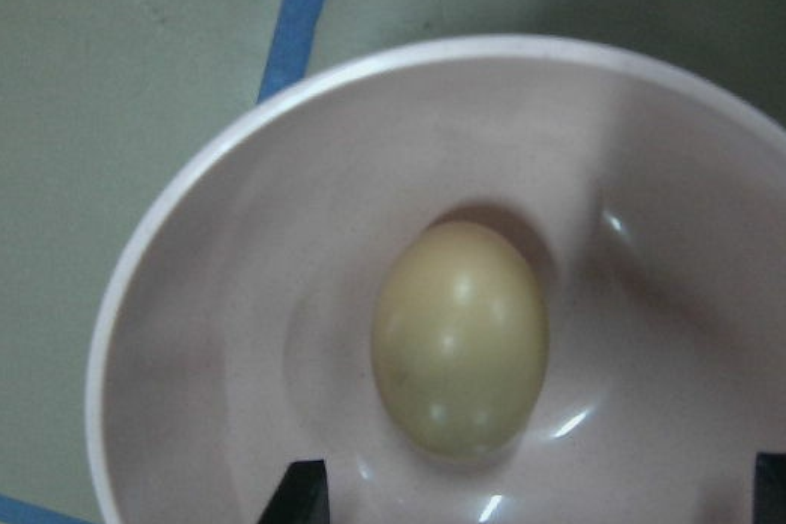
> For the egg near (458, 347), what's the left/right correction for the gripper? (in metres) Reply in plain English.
With respect to the gripper tips, the lateral displacement of the egg near (458, 347) is 0.018 metres to the left.
